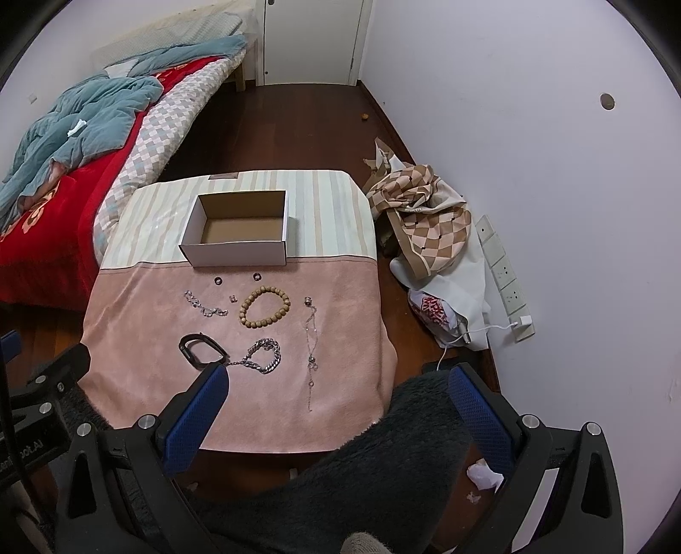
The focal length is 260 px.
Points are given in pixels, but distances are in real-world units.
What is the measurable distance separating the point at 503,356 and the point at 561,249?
41.3 centimetres

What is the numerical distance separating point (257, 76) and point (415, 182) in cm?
201.3

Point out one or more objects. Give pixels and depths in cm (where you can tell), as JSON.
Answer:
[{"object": "small cloth-covered table", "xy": [349, 383], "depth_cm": 37.2}, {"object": "chunky silver chain", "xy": [263, 356]}, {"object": "wooden bead bracelet", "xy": [264, 306]}, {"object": "wall power strip", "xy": [504, 277], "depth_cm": 73.1}, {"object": "empty white cardboard box", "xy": [240, 227], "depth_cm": 47.3}, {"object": "long thin necklace", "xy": [311, 341]}]

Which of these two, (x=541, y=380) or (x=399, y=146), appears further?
(x=399, y=146)

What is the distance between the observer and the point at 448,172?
0.97 metres

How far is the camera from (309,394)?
35.8cm

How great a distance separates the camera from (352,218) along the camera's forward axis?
1.696ft

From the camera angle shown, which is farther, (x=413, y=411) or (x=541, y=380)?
(x=541, y=380)

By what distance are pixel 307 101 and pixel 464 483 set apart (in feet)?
8.10

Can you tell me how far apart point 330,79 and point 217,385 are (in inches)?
103.71

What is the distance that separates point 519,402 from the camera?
2.114 ft

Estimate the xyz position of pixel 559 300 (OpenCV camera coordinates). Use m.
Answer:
(0.587, 0.028, 0.514)

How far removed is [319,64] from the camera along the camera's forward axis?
167.7cm

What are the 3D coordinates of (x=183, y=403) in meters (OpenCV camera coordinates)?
(-0.053, 0.039, 0.073)

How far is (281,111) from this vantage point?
60.31 inches

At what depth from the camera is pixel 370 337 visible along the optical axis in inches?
16.15

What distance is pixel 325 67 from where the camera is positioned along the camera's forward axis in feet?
5.65

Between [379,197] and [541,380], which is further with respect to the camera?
[379,197]
